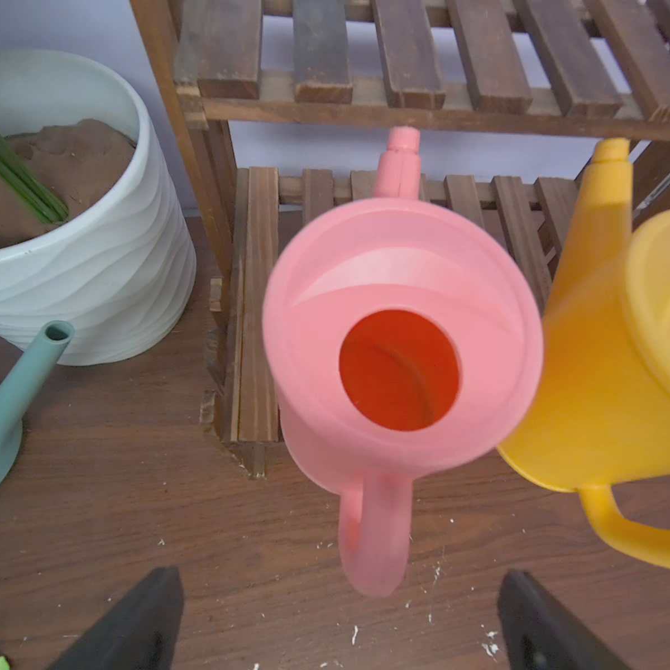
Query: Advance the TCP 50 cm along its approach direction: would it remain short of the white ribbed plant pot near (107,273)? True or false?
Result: false
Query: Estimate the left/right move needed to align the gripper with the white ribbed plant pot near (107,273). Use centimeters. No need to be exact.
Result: 18 left
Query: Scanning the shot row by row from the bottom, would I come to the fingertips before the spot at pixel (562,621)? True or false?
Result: false
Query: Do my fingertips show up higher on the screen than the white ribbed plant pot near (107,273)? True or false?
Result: false
